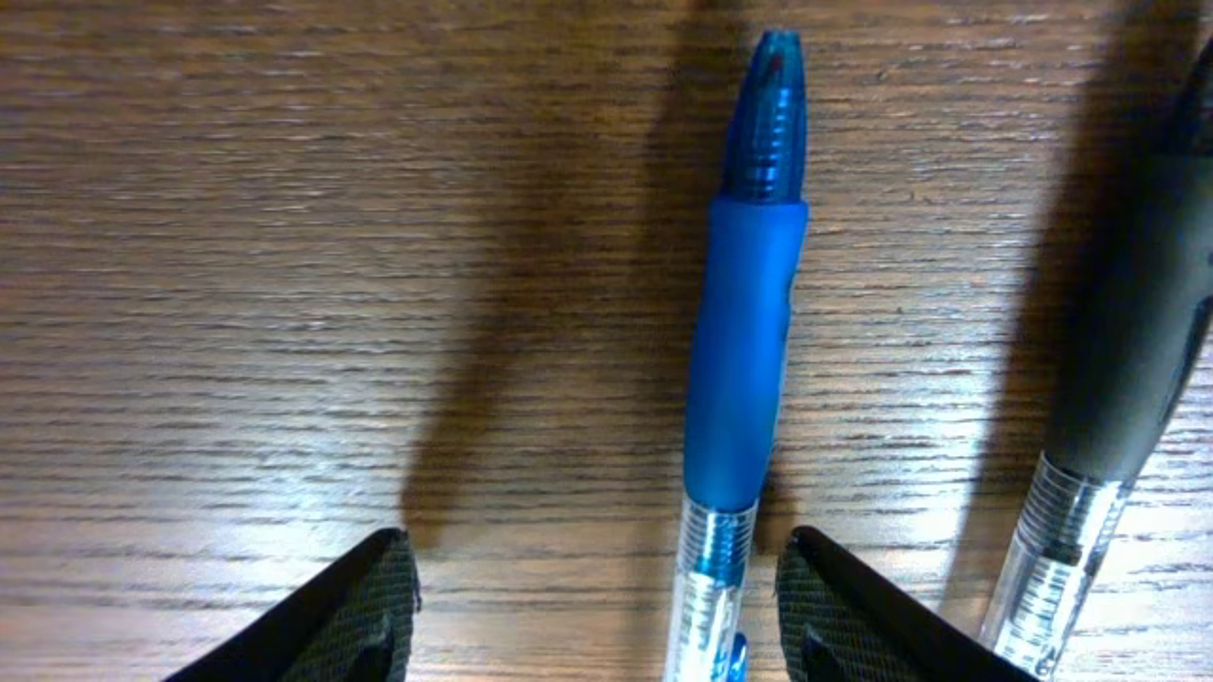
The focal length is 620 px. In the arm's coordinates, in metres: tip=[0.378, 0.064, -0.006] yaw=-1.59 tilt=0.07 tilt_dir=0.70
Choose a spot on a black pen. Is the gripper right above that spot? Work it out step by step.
Black pen: pixel (1119, 379)
Going straight down, the gripper lands at: (603, 544)
Offset right in the picture ≈ 0.063 m
Offset up in the picture ≈ 0.035 m
Picture right, in the arm's axes = (cos(yaw), sin(yaw)) = (cos(-1.59), sin(-1.59)) = (-0.019, -1.000)
Picture up, in the arm's axes = (-sin(yaw), cos(yaw)) = (1.000, -0.019)
Move = offset right × picture right + offset up × picture up = 0.063 × (-0.019, -1.000) + 0.035 × (1.000, -0.019) = (0.034, -0.064) m
Target = tip + move = (0.378, 0.064) + (0.034, -0.064) = (0.412, 0.000) m
Length of the move = √(0.034² + (-0.064)²) = 0.072 m
Lined up (within 0.02 m)? 0.072 ≥ 0.02, so no
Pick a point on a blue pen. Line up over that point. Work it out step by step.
Blue pen: pixel (745, 360)
Going straight down, the gripper lands at: (603, 544)
Offset right in the picture ≈ 0.017 m
Offset up in the picture ≈ 0.037 m
Picture right, in the arm's axes = (cos(yaw), sin(yaw)) = (cos(-1.59), sin(-1.59)) = (-0.019, -1.000)
Picture up, in the arm's axes = (-sin(yaw), cos(yaw)) = (1.000, -0.019)
Move = offset right × picture right + offset up × picture up = 0.017 × (-0.019, -1.000) + 0.037 × (1.000, -0.019) = (0.037, -0.018) m
Target = tip + move = (0.378, 0.064) + (0.037, -0.018) = (0.415, 0.046) m
Length of the move = √(0.037² + (-0.018)²) = 0.041 m
Lined up already (within 0.02 m)? 0.041 ≥ 0.02, so no
